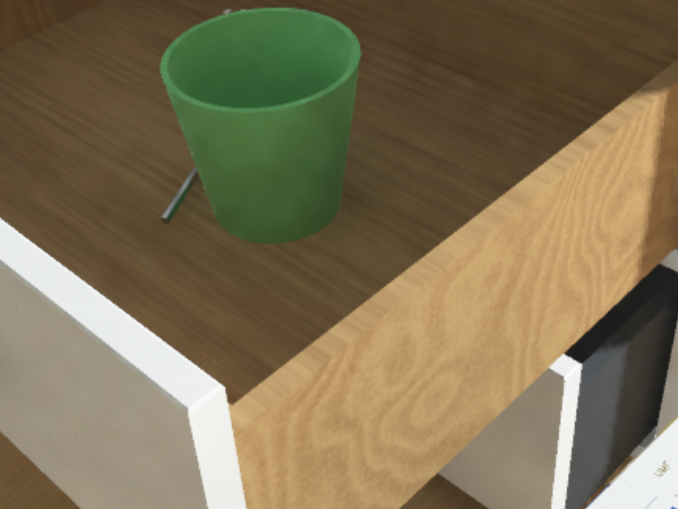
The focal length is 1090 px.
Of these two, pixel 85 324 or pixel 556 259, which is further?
pixel 556 259

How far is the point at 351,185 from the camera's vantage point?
526mm

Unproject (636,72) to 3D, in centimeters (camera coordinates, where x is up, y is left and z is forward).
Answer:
(8.5, -13.9, 51.2)

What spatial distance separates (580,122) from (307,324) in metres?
0.19

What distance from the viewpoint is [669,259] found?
489mm

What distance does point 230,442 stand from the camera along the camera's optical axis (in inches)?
11.39

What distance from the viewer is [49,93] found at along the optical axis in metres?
0.60

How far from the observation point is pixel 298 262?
486 millimetres

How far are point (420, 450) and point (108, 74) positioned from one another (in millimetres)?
331

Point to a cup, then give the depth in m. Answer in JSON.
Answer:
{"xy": [268, 149], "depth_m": 0.450}

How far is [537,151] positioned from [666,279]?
16.8 cm

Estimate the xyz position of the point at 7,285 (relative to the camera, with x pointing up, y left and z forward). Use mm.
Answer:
(-9, 98, 322)

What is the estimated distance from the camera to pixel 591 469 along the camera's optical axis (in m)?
0.53

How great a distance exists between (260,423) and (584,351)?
35.6cm

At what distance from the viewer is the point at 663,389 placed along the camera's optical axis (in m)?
0.56

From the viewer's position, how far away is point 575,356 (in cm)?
61.6
